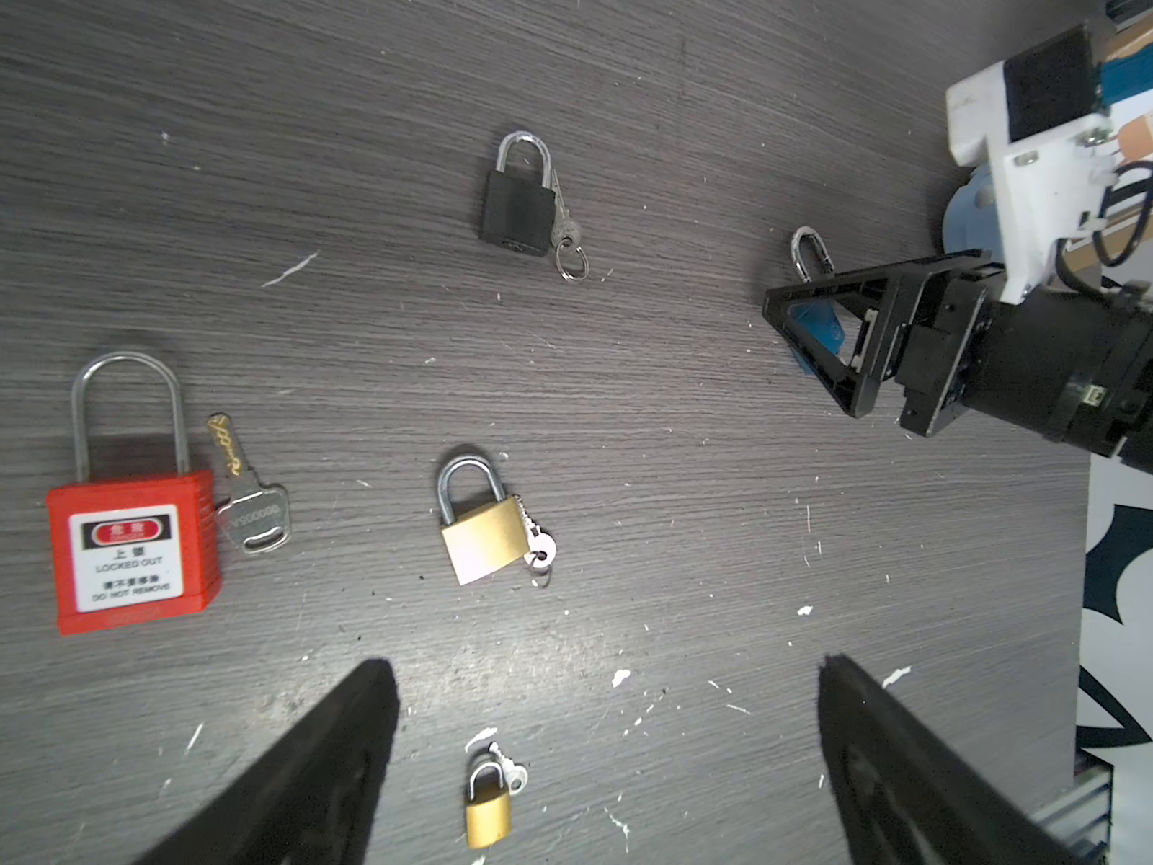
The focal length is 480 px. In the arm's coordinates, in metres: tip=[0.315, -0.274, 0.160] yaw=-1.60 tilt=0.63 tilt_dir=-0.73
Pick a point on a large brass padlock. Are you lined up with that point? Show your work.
Large brass padlock: at (485, 535)
Where the gripper would land if lowered vertically: (466, 537)
Gap right in the image ≈ 0.009 m
Gap up in the image ≈ 0.000 m
Image right, in the arm's axes = (cos(yaw), sin(yaw)) = (cos(-1.60), sin(-1.60)) = (-0.029, -1.000)
Image up, in the arm's axes = (-sin(yaw), cos(yaw)) = (1.000, -0.029)
Move = gap right × image right + gap up × image up = 0.009 × (-0.029, -1.000) + 0.000 × (1.000, -0.029) = (0.000, -0.009) m
New position = tip + move = (0.315, -0.274) + (0.000, -0.009) = (0.315, -0.283) m
Distance to move = √(0.000² + (-0.009)²) = 0.009 m
Lined up (within 0.02 m)? 0.009 < 0.02, so yes
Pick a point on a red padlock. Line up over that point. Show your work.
Red padlock: at (134, 533)
Where the gripper would land if lowered vertically: (466, 537)
Gap right in the image ≈ -0.110 m
Gap up in the image ≈ 0.015 m
Image right, in the arm's axes = (cos(yaw), sin(yaw)) = (cos(-1.60), sin(-1.60)) = (-0.029, -1.000)
Image up, in the arm's axes = (-sin(yaw), cos(yaw)) = (1.000, -0.029)
Move = gap right × image right + gap up × image up = -0.110 × (-0.029, -1.000) + 0.015 × (1.000, -0.029) = (0.018, 0.110) m
New position = tip + move = (0.315, -0.274) + (0.018, 0.110) = (0.333, -0.164) m
Distance to move = √(0.018² + 0.110²) = 0.111 m
Lined up to begin with (within 0.02 m)? 0.111 ≥ 0.02, so no
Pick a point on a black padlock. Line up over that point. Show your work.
Black padlock: at (519, 202)
Where the gripper would land if lowered vertically: (466, 537)
Gap right in the image ≈ 0.023 m
Gap up in the image ≈ 0.143 m
Image right, in the arm's axes = (cos(yaw), sin(yaw)) = (cos(-1.60), sin(-1.60)) = (-0.029, -1.000)
Image up, in the arm's axes = (-sin(yaw), cos(yaw)) = (1.000, -0.029)
Move = gap right × image right + gap up × image up = 0.023 × (-0.029, -1.000) + 0.143 × (1.000, -0.029) = (0.142, -0.027) m
New position = tip + move = (0.315, -0.274) + (0.142, -0.027) = (0.457, -0.301) m
Distance to move = √(0.142² + (-0.027)²) = 0.145 m
Lined up to begin with (within 0.02 m)? 0.145 ≥ 0.02, so no
